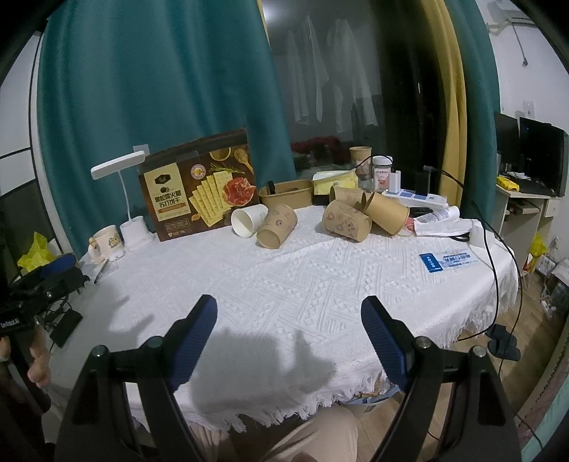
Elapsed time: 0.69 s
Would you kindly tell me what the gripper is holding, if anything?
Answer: The gripper isn't holding anything; its dark jaws are open and empty.
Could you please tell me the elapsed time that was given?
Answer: 0.69 s
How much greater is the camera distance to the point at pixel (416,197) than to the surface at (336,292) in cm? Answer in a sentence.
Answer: The distance from the camera to the point at pixel (416,197) minus the distance to the surface at (336,292) comes out to 19.2 cm.
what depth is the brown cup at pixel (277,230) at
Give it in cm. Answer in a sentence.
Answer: The estimated depth of the brown cup at pixel (277,230) from the camera is 44.0 cm.
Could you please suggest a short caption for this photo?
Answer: Paper cups and other household items sit on a table with a white cloth, in front of a curtained window.
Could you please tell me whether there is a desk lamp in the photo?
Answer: Yes, a white desk lamp stands towards the left.
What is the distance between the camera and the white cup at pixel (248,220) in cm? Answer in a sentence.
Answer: Measured from the camera, the white cup at pixel (248,220) is 51.6 cm away.
